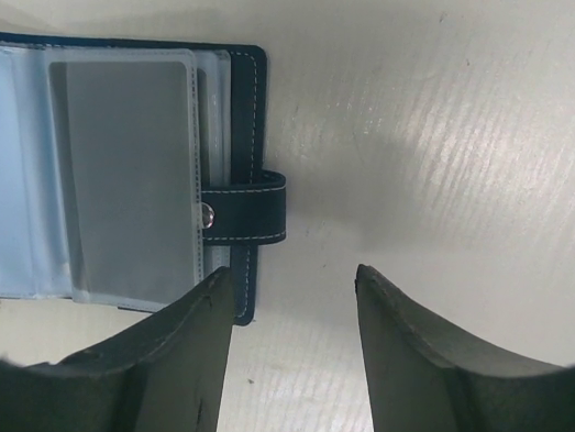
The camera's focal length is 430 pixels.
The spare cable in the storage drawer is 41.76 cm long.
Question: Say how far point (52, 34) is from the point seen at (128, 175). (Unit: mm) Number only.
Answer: 60

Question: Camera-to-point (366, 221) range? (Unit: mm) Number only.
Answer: 153

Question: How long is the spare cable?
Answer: The spare cable is 41.76 cm long.

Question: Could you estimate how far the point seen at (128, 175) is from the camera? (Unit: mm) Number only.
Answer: 147

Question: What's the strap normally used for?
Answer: Keeping the holder closed

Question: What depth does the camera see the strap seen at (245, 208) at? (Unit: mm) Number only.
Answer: 139

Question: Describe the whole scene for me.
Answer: An open dark blue-green card holder with clear plastic sleeves lies at the left on a pale, shiny surface. A stitched strap with a round metal snap sits at its right edge. Two dark gripper fingers reach in from the bottom.

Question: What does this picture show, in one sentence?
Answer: A dark card holder with clear sleeves and a snap strap lies open on a light surface, with two gripper fingers in front.

